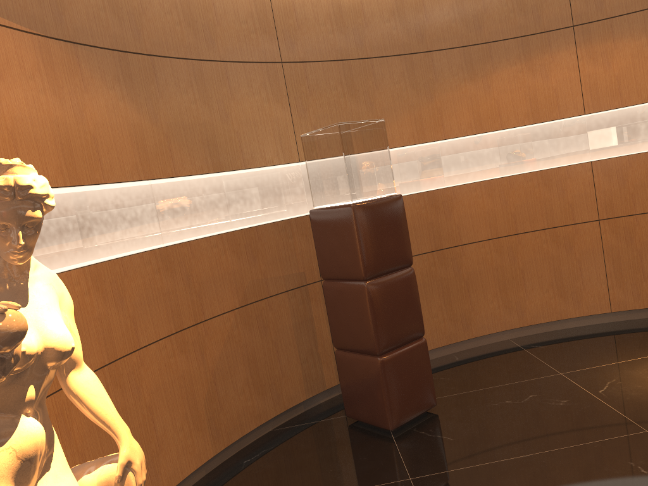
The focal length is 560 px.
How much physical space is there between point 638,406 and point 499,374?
1.06 m

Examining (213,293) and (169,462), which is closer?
(169,462)

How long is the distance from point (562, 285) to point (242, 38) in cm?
341

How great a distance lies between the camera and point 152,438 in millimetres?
3087

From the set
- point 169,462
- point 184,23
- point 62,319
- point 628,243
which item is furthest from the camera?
point 628,243

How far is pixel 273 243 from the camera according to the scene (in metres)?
4.05

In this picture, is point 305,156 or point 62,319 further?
point 305,156

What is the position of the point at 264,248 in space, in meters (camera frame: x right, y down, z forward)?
(-0.43, 0.04, 3.99)

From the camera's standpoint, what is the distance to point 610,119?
4778 mm

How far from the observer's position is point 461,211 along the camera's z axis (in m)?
4.85

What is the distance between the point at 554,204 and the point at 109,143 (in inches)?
145

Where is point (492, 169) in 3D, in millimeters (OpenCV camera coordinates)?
(1465, -635, 4874)

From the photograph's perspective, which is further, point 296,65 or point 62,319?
point 296,65

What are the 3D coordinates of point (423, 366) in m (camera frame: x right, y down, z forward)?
(0.66, 0.82, 3.73)

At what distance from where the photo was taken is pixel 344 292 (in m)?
3.64

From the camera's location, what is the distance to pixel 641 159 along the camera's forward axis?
476 centimetres

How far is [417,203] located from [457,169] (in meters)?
0.47

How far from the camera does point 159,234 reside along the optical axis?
3.33m

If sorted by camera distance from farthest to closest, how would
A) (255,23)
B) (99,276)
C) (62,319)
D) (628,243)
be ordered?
1. (628,243)
2. (255,23)
3. (99,276)
4. (62,319)

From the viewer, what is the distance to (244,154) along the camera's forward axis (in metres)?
3.92

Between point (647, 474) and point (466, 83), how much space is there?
128 inches

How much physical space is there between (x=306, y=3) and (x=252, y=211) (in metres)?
1.69

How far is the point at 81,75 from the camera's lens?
9.68 ft
